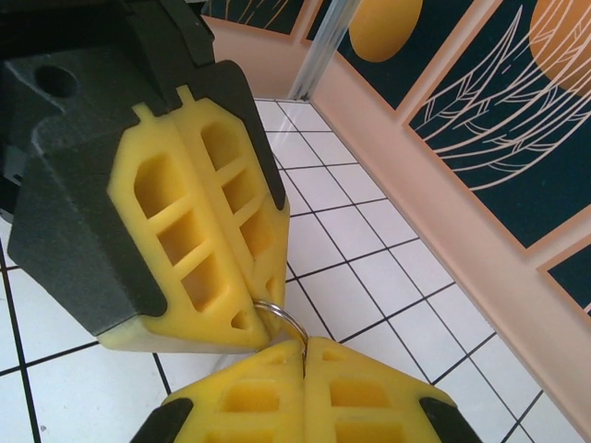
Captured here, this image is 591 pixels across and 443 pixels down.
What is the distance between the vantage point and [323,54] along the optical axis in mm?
826

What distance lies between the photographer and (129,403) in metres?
0.317

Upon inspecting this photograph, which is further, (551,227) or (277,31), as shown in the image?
(277,31)

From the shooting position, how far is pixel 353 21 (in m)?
0.769

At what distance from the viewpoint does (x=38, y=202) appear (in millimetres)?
63

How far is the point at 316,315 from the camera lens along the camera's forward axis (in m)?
0.463

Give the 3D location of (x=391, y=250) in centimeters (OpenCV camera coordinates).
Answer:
(16.2, 4.2, 61.5)

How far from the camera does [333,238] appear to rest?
57.4cm

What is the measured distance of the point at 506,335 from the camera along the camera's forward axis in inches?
24.44

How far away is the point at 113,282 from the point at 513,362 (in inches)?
25.80

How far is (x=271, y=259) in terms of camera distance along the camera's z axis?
99mm

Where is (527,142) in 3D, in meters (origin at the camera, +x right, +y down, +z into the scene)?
(0.359, -0.128, 0.558)

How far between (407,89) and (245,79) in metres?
0.683

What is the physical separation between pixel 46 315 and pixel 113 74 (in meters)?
0.347

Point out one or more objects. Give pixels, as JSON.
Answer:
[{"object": "keyring", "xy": [288, 318]}]

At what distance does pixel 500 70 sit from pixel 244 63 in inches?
18.82

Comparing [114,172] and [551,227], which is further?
[551,227]

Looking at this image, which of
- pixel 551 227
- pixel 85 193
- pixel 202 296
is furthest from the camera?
pixel 551 227
